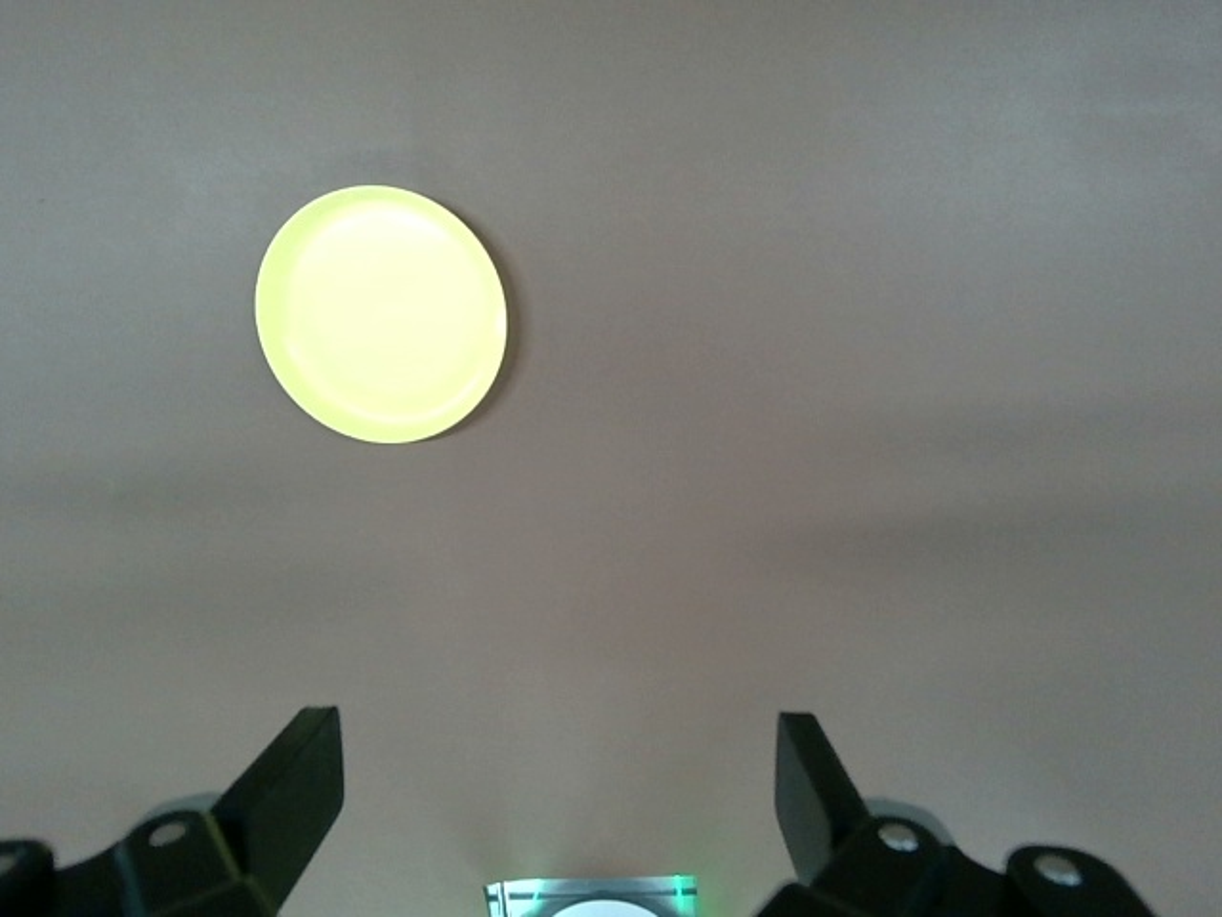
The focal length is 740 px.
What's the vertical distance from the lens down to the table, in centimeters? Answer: 55.9 cm.
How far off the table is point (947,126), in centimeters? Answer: 0.0 cm.
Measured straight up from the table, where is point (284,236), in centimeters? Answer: 1.7 cm.
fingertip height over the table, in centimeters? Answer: 41.6 cm.
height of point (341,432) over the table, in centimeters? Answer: 1.5 cm.
